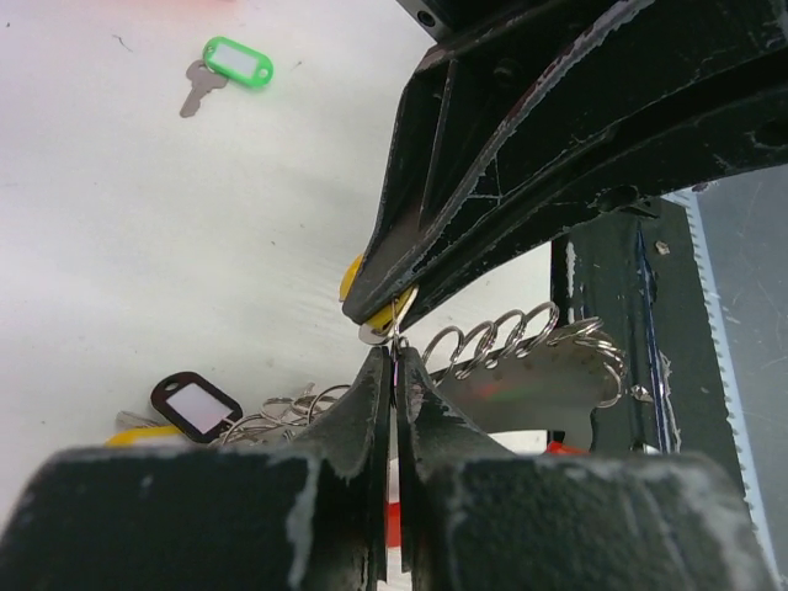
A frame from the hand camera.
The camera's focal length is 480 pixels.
<question>how much do we shift the wrist sideways to center the fingers on the stamped key near <206, 80>
Round it.</question>
<answer>Left 5 inches</answer>
<question>Distance the end effector must still advance to come level with the stamped key near <206, 80>? Round it.</question>
<answer>9 inches</answer>
